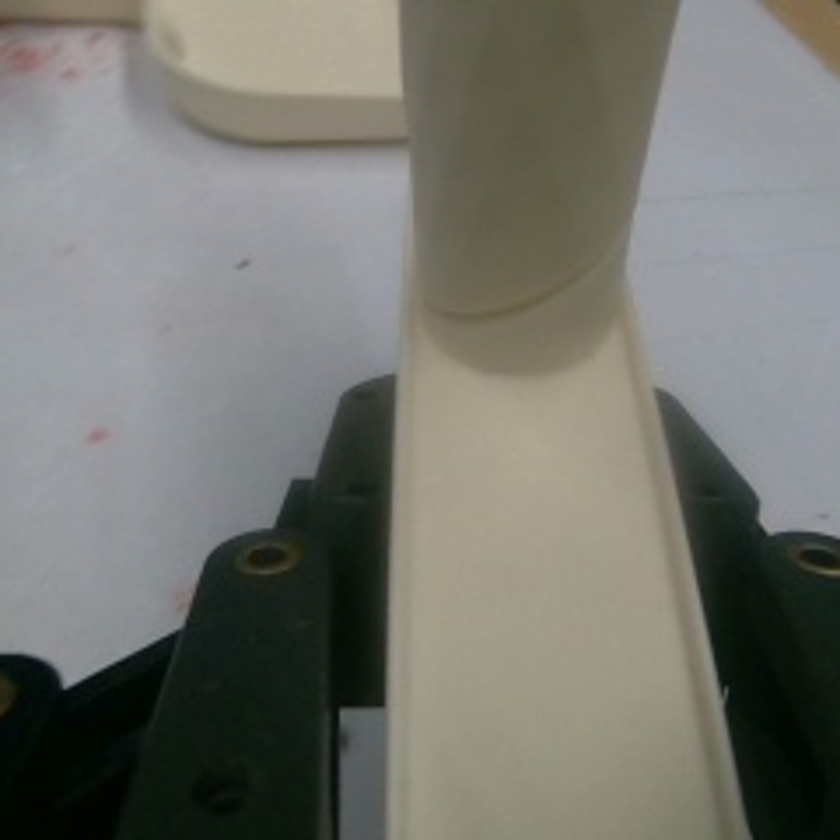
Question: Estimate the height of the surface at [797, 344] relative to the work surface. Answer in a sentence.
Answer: It's 0 mm up.

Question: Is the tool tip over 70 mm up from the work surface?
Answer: Nope

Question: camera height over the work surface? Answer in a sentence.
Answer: It's 144 mm up.

